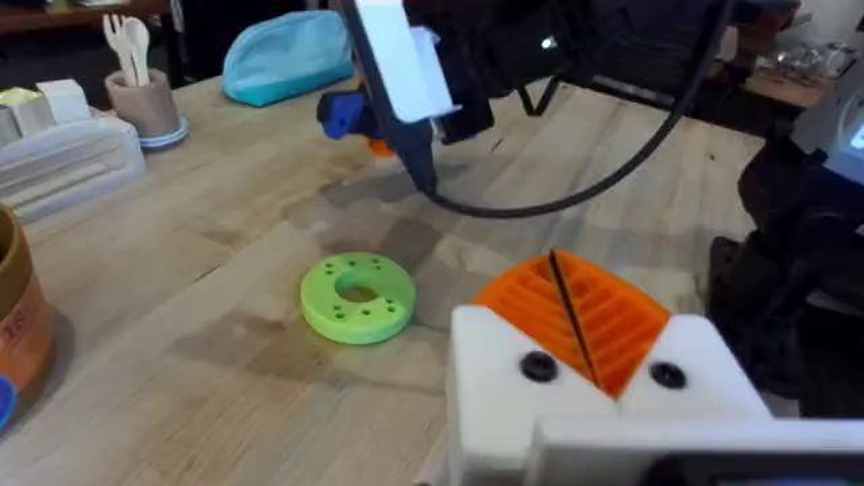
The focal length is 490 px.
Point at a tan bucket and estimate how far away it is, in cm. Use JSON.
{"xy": [20, 324], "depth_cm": 26.3}
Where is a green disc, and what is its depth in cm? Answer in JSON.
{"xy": [358, 297], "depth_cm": 39.8}
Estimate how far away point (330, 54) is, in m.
0.733
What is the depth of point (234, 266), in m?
0.413
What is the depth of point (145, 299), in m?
0.373
